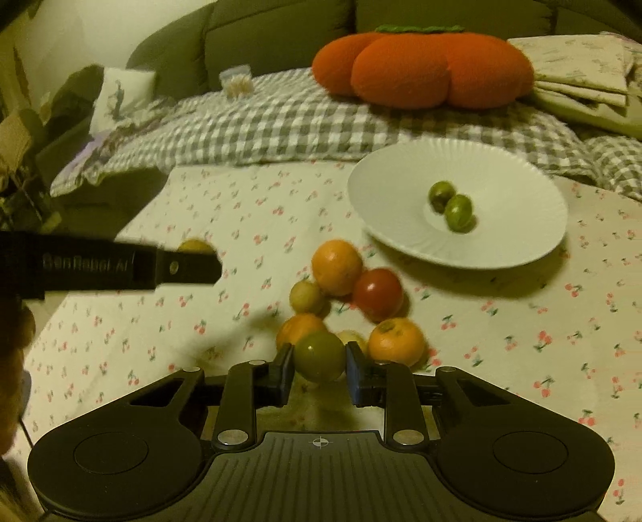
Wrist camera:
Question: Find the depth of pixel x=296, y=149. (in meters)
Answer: 0.390 m

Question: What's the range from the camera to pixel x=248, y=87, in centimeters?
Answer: 55.9 cm

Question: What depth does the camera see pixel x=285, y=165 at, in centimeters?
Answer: 40.3 cm

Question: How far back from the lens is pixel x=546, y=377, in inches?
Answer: 5.9 in

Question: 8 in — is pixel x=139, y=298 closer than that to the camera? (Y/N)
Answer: N

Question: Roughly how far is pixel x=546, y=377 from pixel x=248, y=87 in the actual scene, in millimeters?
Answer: 714 mm

